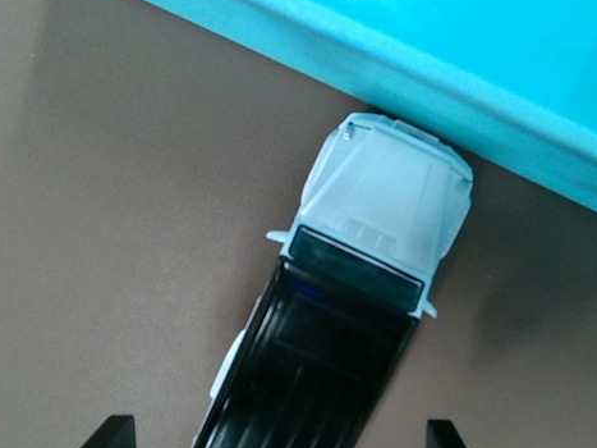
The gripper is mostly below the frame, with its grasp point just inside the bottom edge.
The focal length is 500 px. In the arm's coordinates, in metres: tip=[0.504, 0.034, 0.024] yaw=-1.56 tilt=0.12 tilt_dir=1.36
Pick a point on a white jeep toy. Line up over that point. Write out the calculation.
White jeep toy: at (340, 311)
Spot straight below the gripper: (284, 429)
Offset right in the picture ≈ 0.019 m
Offset up in the picture ≈ 0.045 m
Picture right, in the arm's axes = (cos(yaw), sin(yaw)) = (cos(-1.56), sin(-1.56)) = (0.011, -1.000)
Picture up, in the arm's axes = (-sin(yaw), cos(yaw)) = (1.000, 0.011)
Move = offset right × picture right + offset up × picture up = 0.019 × (0.011, -1.000) + 0.045 × (1.000, 0.011) = (0.045, -0.019) m
Goal = tip + move = (0.504, 0.034) + (0.045, -0.019) = (0.549, 0.015) m
Distance to move = √(0.045² + (-0.019)²) = 0.049 m
Lined up before moving (within 0.02 m)? 0.049 ≥ 0.02, so no
